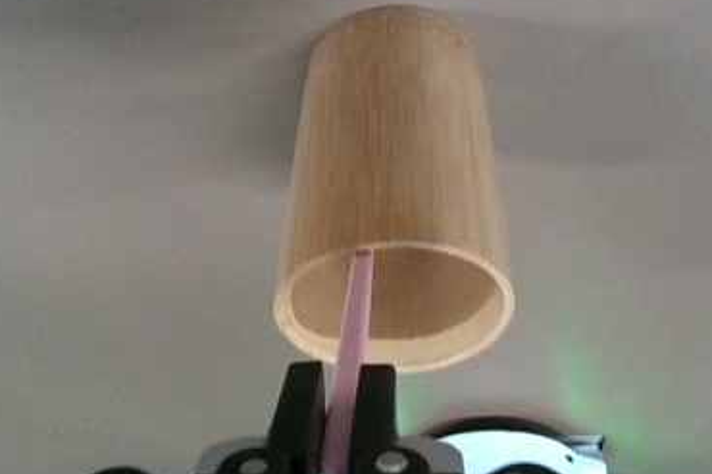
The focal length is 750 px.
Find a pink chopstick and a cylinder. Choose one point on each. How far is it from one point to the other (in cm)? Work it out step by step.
Pink chopstick: at (353, 332), depth ≈ 18.7 cm
Cylinder: at (393, 170), depth ≈ 26.3 cm
Difference in the image plane ≈ 3.8 cm
Depth difference = 26.3 − 18.7 = 7.6 cm
Straight-line distance = √(difference in the image plane² + depth difference²) = √(3.8² + 7.6²) = 8.5 cm
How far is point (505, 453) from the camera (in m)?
0.555
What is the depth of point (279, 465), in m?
0.117
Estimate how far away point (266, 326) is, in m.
0.486
